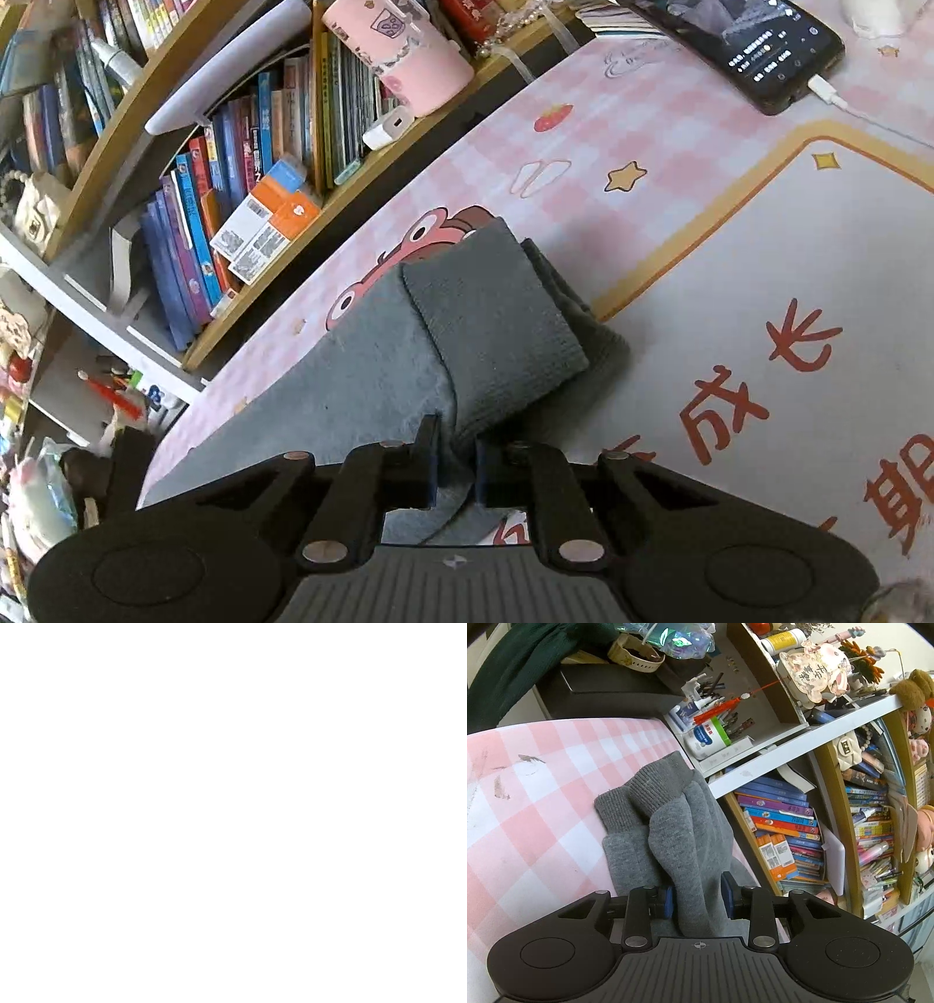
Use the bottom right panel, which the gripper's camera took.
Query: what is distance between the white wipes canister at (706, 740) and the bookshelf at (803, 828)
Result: 390 mm
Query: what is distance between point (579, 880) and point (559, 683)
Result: 191 mm
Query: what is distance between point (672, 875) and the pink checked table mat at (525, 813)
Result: 91 mm
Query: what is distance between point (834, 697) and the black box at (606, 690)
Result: 493 mm
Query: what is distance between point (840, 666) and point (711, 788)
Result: 453 mm
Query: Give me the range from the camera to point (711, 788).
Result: 503 mm
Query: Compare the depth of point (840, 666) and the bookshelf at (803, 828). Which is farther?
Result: the bookshelf at (803, 828)
